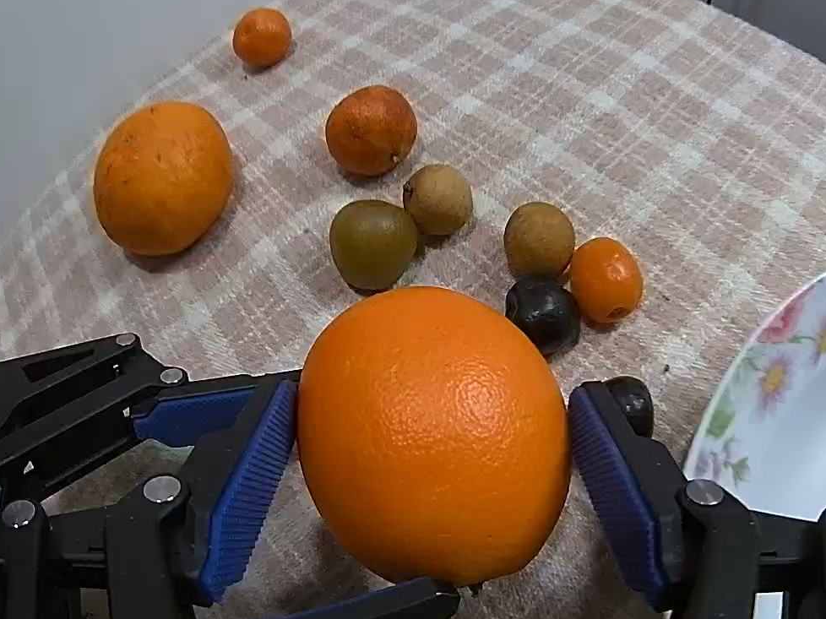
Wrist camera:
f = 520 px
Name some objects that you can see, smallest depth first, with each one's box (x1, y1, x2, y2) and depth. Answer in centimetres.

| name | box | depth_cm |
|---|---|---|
| black round fruit | [606, 376, 655, 438] | 13.7 |
| black round fruit | [505, 275, 581, 356] | 15.9 |
| small orange fruit | [569, 237, 644, 323] | 16.0 |
| green round fruit | [329, 199, 419, 291] | 18.2 |

